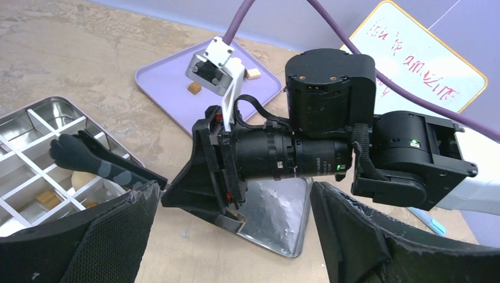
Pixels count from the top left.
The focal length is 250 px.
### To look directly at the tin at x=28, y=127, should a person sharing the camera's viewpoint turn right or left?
Left

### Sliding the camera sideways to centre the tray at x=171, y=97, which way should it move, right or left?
Left

